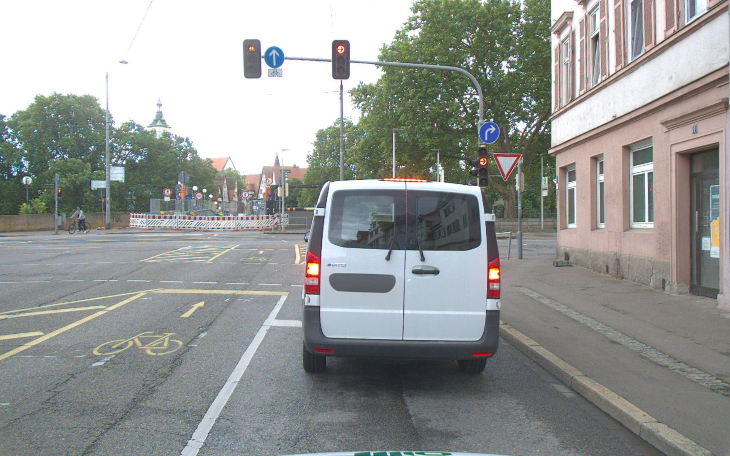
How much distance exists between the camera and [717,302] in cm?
1022

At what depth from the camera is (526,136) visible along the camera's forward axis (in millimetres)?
49193

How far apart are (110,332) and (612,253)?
11498mm

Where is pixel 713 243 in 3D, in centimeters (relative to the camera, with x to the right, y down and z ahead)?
(604, 32, 1084)

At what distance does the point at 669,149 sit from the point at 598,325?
4760 millimetres

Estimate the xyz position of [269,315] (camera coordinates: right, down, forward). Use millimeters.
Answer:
(-1560, 1337, 9440)

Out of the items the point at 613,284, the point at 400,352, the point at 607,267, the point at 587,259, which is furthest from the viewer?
the point at 587,259

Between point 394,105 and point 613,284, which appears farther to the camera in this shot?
point 394,105

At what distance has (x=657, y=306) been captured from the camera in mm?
10266

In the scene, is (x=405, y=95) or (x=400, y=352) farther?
(x=405, y=95)

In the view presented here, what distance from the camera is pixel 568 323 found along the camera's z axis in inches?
343

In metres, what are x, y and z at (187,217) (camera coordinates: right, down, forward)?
(-13.67, -0.47, 45.70)

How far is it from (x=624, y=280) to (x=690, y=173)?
10.2 ft

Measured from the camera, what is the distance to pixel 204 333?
320 inches

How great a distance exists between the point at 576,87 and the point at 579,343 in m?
11.7

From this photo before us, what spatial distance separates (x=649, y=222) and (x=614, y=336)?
6.09m

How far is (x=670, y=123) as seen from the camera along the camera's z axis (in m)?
11.6

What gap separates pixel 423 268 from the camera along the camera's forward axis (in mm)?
5423

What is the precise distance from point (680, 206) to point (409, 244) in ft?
26.6

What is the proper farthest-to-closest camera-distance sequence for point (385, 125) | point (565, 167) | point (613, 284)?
1. point (385, 125)
2. point (565, 167)
3. point (613, 284)

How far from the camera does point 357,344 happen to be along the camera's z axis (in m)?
5.35

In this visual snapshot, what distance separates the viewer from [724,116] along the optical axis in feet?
32.7

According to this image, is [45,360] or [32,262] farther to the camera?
[32,262]
